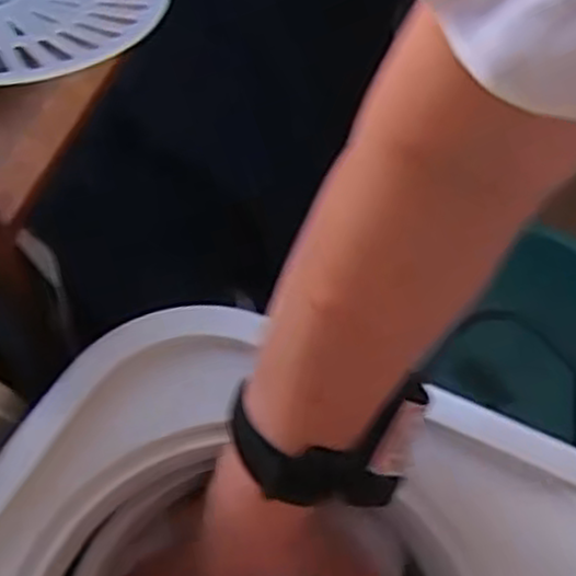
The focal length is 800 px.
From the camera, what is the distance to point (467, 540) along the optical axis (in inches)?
16.89

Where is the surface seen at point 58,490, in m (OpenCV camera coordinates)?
(-0.120, 0.105, 0.417)

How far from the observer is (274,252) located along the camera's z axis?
872 millimetres

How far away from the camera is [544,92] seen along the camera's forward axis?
0.221 meters

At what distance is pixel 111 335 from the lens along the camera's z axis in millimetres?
447

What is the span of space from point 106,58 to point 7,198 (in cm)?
9.0

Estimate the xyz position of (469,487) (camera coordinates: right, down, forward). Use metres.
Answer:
(0.096, 0.106, 0.437)

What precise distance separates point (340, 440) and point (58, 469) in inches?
6.11

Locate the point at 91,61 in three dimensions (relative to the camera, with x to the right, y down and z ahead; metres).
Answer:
(-0.103, -0.118, 0.411)

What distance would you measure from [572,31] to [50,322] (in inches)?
12.94

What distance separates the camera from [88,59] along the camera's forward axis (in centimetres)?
41.3

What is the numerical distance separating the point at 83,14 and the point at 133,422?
0.765 ft

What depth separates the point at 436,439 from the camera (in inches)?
17.38

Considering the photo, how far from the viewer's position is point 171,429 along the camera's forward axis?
0.445m

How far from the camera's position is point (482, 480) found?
1.437ft

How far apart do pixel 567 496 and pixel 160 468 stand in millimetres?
219

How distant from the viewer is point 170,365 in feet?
1.461
